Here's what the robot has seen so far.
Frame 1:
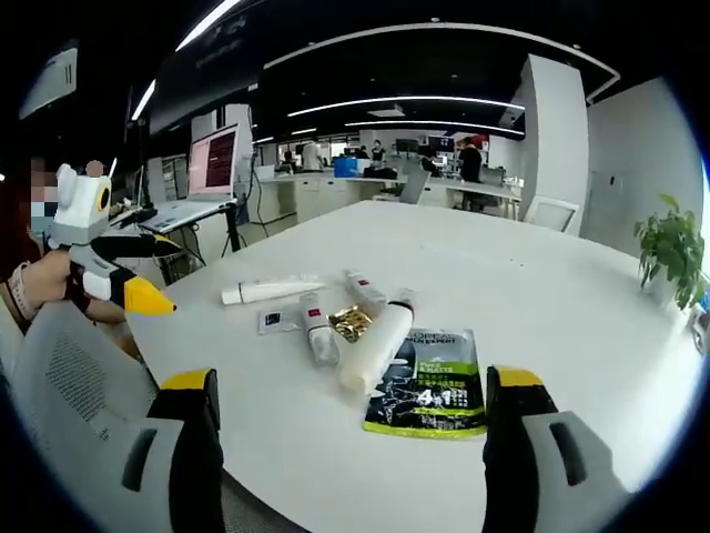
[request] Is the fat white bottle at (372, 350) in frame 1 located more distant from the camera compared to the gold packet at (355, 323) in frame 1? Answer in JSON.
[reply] {"answer": false}
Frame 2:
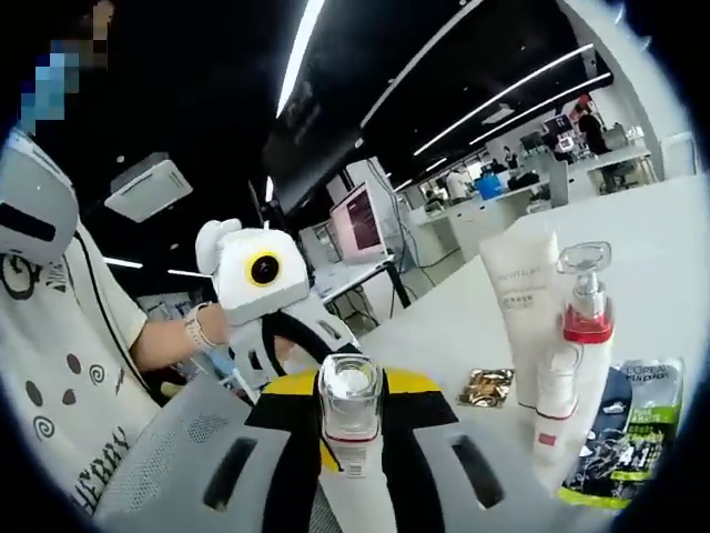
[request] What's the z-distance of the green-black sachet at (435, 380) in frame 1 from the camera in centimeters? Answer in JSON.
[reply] {"answer_cm": 22.0}
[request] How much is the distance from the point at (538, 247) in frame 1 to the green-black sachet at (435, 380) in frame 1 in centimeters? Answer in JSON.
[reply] {"answer_cm": 66.4}
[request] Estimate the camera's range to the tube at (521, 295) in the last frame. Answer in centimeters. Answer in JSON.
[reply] {"answer_cm": 12.5}
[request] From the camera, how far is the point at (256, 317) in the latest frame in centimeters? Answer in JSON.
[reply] {"answer_cm": 17.3}
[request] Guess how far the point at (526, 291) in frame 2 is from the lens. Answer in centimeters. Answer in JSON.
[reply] {"answer_cm": 12.1}
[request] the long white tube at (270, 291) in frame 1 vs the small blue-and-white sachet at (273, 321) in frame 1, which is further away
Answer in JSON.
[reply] {"answer": "long white tube"}
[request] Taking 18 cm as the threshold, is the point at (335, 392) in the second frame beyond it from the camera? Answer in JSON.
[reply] {"answer": false}
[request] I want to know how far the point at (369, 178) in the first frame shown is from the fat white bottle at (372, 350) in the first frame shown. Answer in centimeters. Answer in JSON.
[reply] {"answer_cm": 264.4}
